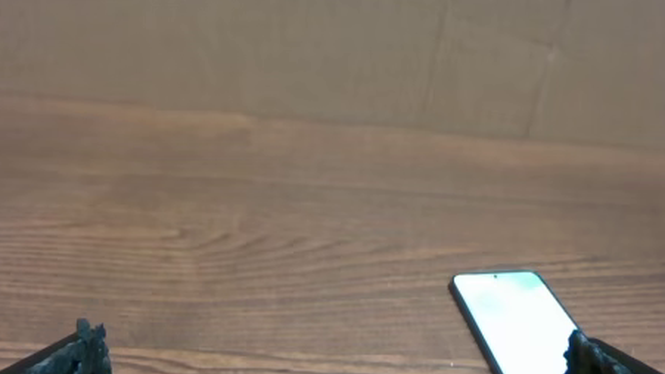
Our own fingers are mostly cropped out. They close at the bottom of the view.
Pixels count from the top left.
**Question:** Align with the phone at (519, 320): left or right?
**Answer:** right

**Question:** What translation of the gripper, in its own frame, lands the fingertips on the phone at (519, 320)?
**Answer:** right by 4.9 inches, down by 6.2 inches, forward by 7.4 inches

